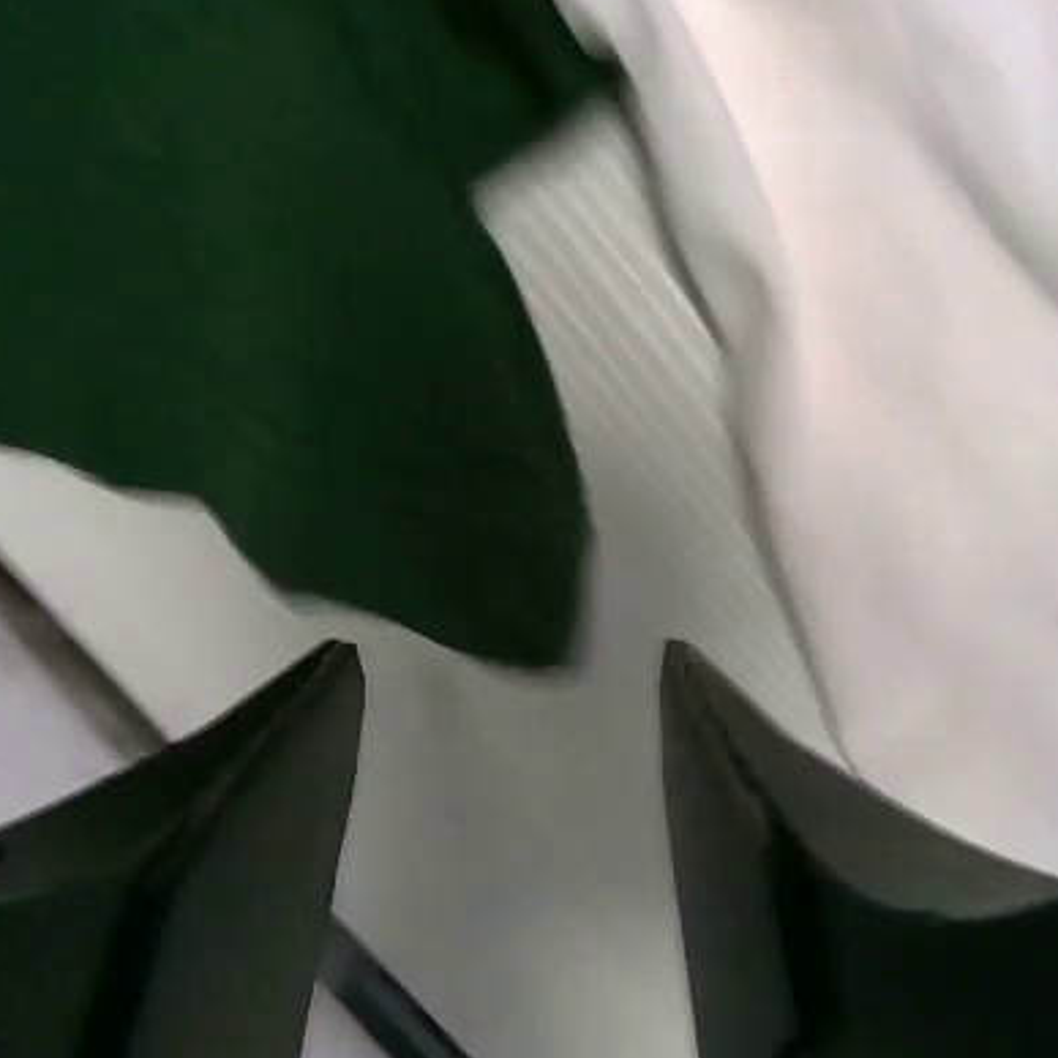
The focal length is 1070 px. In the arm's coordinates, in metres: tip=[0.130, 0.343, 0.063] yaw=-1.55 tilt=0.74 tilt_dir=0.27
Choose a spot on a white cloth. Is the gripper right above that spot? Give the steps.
White cloth: at (1040, 167)
Where the gripper would land: (575, 600)
Offset right in the picture ≈ 0.073 m
Offset up in the picture ≈ 0.073 m
Picture right, in the arm's axes = (cos(yaw), sin(yaw)) = (cos(-1.55), sin(-1.55)) = (0.021, -1.000)
Picture up, in the arm's axes = (-sin(yaw), cos(yaw)) = (1.000, 0.021)
Move = offset right × picture right + offset up × picture up = 0.073 × (0.021, -1.000) + 0.073 × (1.000, 0.021) = (0.075, -0.071) m
Goal = tip + move = (0.130, 0.343) + (0.075, -0.071) = (0.205, 0.272) m
Distance to move = √(0.075² + (-0.071)²) = 0.103 m
Lined up (within 0.02 m)? 0.103 ≥ 0.02, so no
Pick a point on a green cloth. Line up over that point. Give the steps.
Green cloth: at (216, 104)
Where the gripper would land: (575, 600)
Offset right in the picture ≈ -0.063 m
Offset up in the picture ≈ 0.086 m
Picture right, in the arm's axes = (cos(yaw), sin(yaw)) = (cos(-1.55), sin(-1.55)) = (0.021, -1.000)
Picture up, in the arm's axes = (-sin(yaw), cos(yaw)) = (1.000, 0.021)
Move = offset right × picture right + offset up × picture up = -0.063 × (0.021, -1.000) + 0.086 × (1.000, 0.021) = (0.085, 0.065) m
Goal = tip + move = (0.130, 0.343) + (0.085, 0.065) = (0.215, 0.408) m
Distance to move = √(0.085² + 0.065²) = 0.107 m
Lined up to begin with (within 0.02 m)? 0.107 ≥ 0.02, so no
